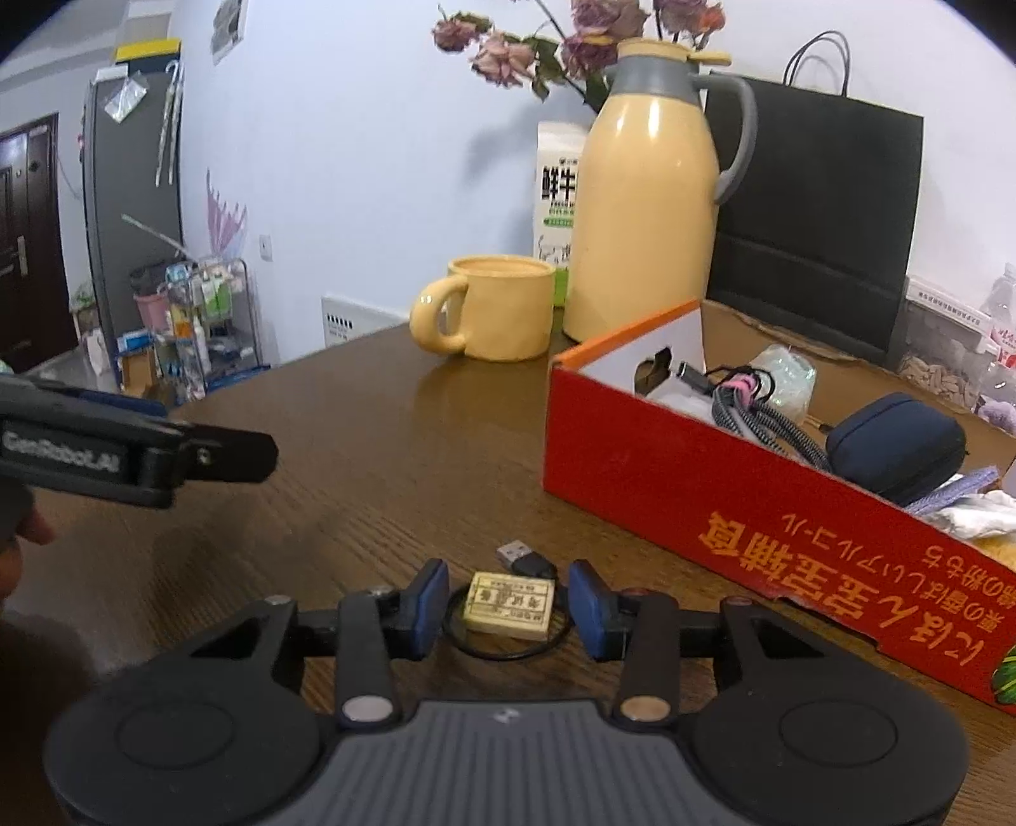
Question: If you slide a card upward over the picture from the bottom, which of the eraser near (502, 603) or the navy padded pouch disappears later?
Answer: The navy padded pouch

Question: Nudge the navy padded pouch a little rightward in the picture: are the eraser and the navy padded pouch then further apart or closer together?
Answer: Further apart

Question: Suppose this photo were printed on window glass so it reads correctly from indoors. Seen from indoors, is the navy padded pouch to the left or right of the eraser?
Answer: Right

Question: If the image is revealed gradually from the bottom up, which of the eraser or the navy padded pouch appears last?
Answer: The navy padded pouch

